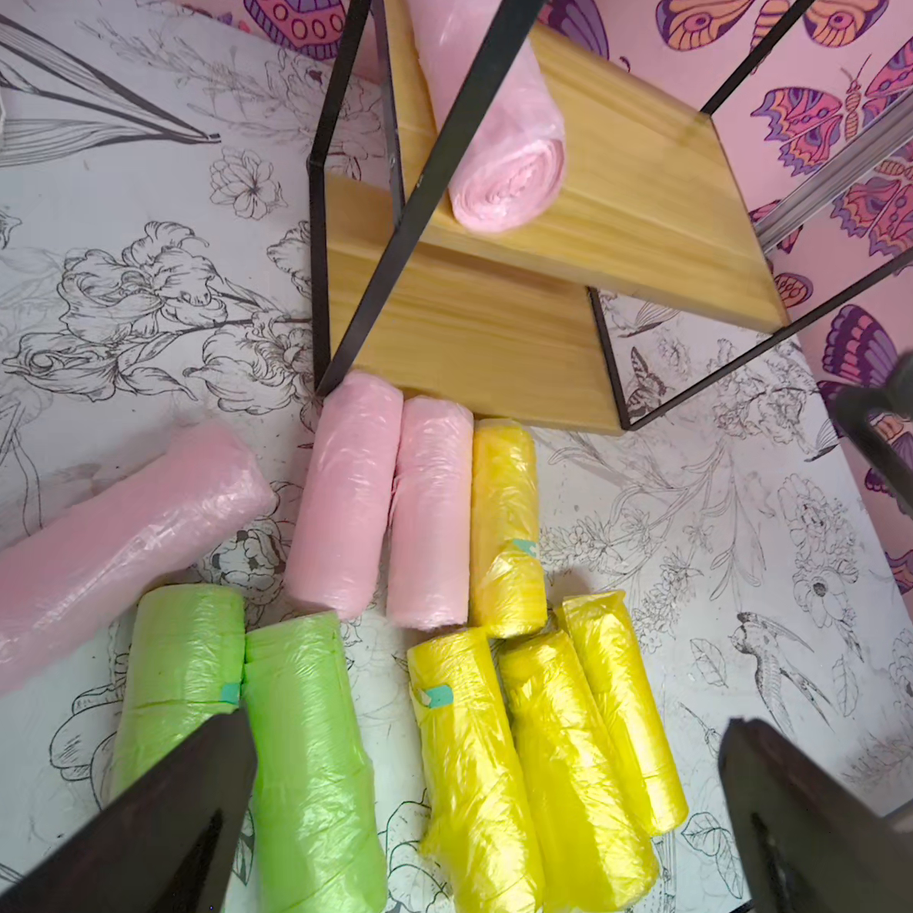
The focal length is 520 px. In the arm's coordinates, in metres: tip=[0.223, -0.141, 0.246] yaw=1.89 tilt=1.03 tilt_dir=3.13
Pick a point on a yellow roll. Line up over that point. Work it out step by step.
Yellow roll: pixel (482, 832)
Going straight down, the gripper lands at: (297, 743)
Error right in the image ≈ 0.099 m
Error up in the image ≈ -0.038 m
Image right, in the arm's axes = (cos(yaw), sin(yaw)) = (cos(1.89), sin(1.89)) = (-0.314, 0.949)
Image up, in the arm's axes = (-sin(yaw), cos(yaw)) = (-0.949, -0.314)
Move = error right × image right + error up × image up = 0.099 × (-0.314, 0.949) + (-0.038) × (-0.949, -0.314) = (0.005, 0.106) m
New position = tip + move = (0.223, -0.141) + (0.005, 0.106) = (0.228, -0.035) m
Distance to move = √(0.005² + 0.106²) = 0.106 m
Lined up before the move (within 0.02 m)? 0.106 ≥ 0.02, so no
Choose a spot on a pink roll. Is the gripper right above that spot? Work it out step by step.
Pink roll: pixel (5, 620)
Going straight down, the gripper lands at: (297, 743)
Error right in the image ≈ -0.122 m
Error up in the image ≈ 0.042 m
Image right, in the arm's axes = (cos(yaw), sin(yaw)) = (cos(1.89), sin(1.89)) = (-0.314, 0.949)
Image up, in the arm's axes = (-sin(yaw), cos(yaw)) = (-0.949, -0.314)
Move = error right × image right + error up × image up = -0.122 × (-0.314, 0.949) + 0.042 × (-0.949, -0.314) = (-0.002, -0.129) m
New position = tip + move = (0.223, -0.141) + (-0.002, -0.129) = (0.221, -0.270) m
Distance to move = √((-0.002)² + (-0.129)²) = 0.129 m
Lined up (within 0.02 m)? 0.129 ≥ 0.02, so no
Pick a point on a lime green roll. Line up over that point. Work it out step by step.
Lime green roll: pixel (185, 675)
Going straight down, the gripper lands at: (297, 743)
Error right in the image ≈ -0.052 m
Error up in the image ≈ 0.025 m
Image right, in the arm's axes = (cos(yaw), sin(yaw)) = (cos(1.89), sin(1.89)) = (-0.314, 0.949)
Image up, in the arm's axes = (-sin(yaw), cos(yaw)) = (-0.949, -0.314)
Move = error right × image right + error up × image up = -0.052 × (-0.314, 0.949) + 0.025 × (-0.949, -0.314) = (-0.007, -0.057) m
New position = tip + move = (0.223, -0.141) + (-0.007, -0.057) = (0.216, -0.198) m
Distance to move = √((-0.007)² + (-0.057)²) = 0.057 m
Lined up before the move (within 0.02 m)? 0.057 ≥ 0.02, so no
